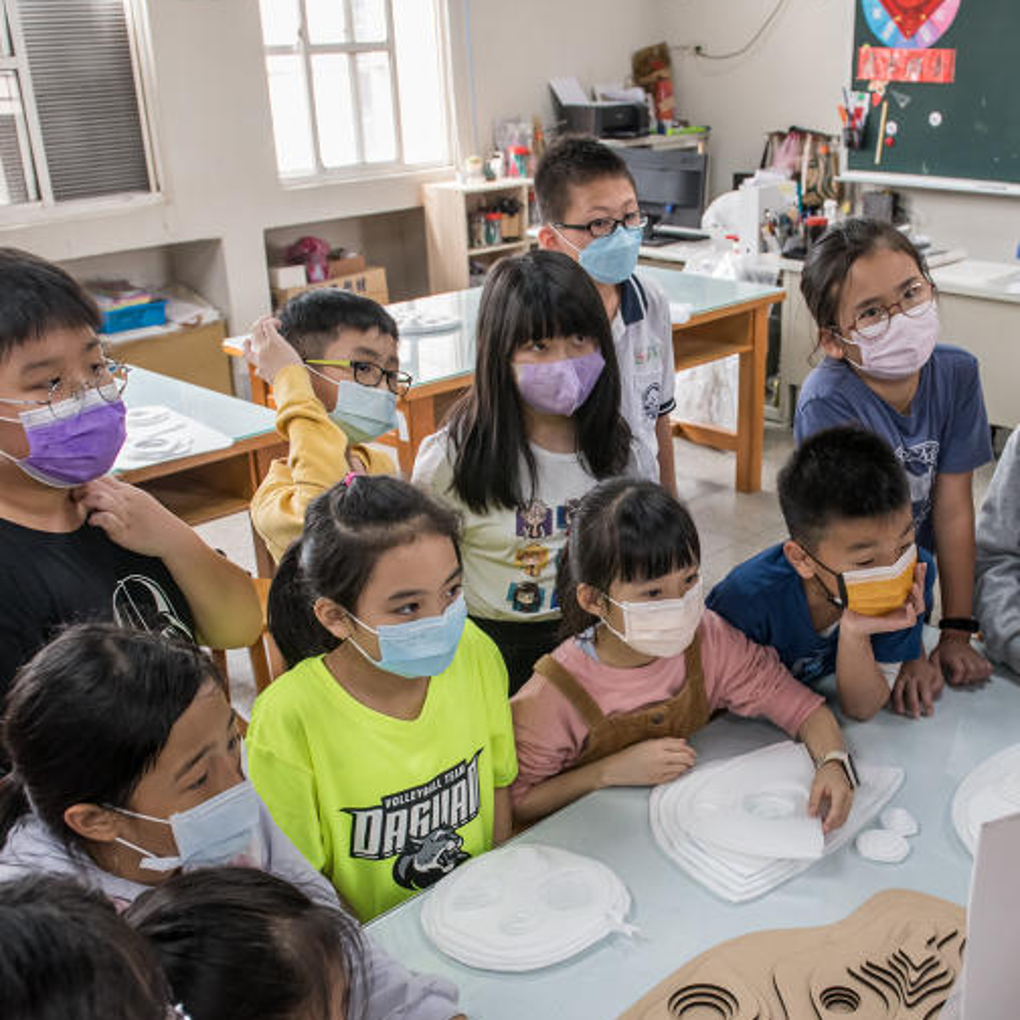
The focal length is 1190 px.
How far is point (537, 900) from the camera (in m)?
1.35
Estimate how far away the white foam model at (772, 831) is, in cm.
150.9
